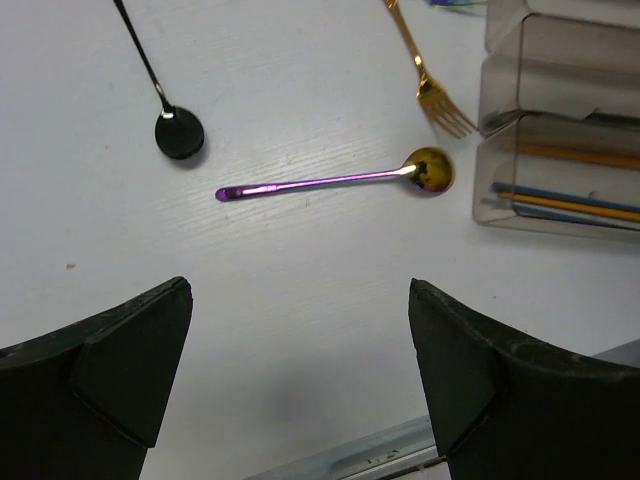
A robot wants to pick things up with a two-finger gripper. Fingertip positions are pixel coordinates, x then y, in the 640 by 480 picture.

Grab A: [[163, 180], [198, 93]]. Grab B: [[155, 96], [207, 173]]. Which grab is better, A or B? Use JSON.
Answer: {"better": "A", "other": "slips"}

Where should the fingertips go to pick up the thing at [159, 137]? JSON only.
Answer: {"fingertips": [[150, 158], [210, 114]]}

